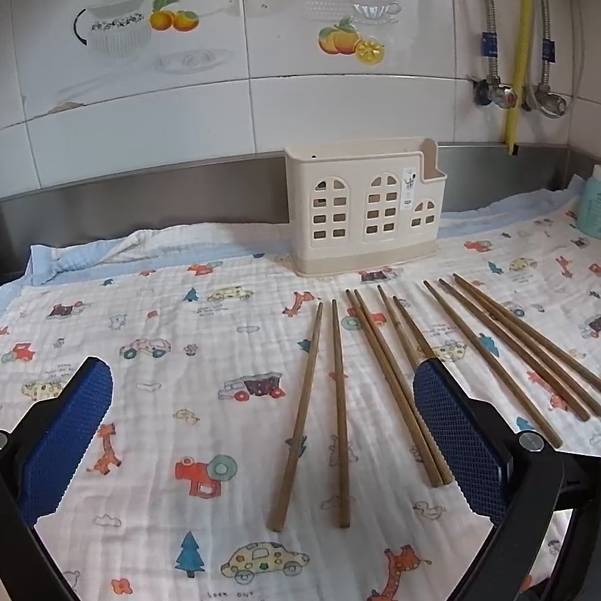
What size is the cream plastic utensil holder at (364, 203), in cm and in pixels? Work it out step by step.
Real size ≈ 15.4 cm
Edges: (363, 140), (372, 267)
Size in pixels = √((372 − 363)² + (267 − 140)²) = 127 px
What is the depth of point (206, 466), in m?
0.233
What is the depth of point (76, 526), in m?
0.182
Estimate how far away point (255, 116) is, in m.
0.497
